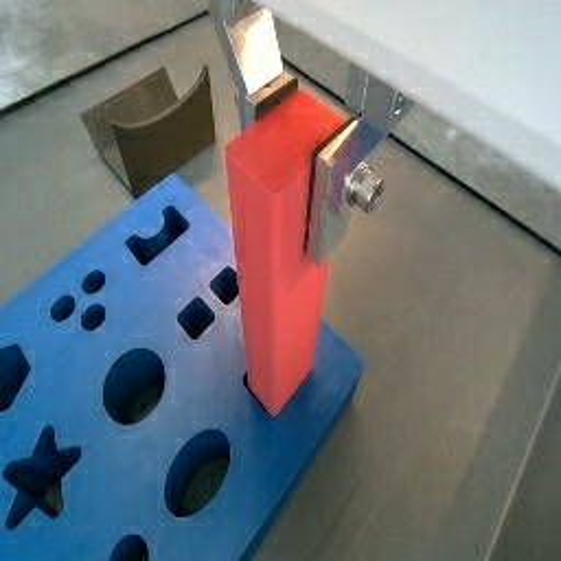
Operator: From the red bar at column 281, row 253, how far is the blue block at column 97, row 428, in mm? Tell me briefly.
Robot: Roughly 169 millimeters in a straight line.
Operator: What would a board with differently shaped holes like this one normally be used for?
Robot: It is normally used for fitting matching shaped pieces into its holes.
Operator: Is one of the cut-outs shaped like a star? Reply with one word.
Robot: Yes
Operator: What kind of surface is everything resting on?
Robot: Everything is resting on a smooth, plain grey-brown surface.
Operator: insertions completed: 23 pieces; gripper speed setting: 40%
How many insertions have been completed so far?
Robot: So far, 23 pieces have been inserted.
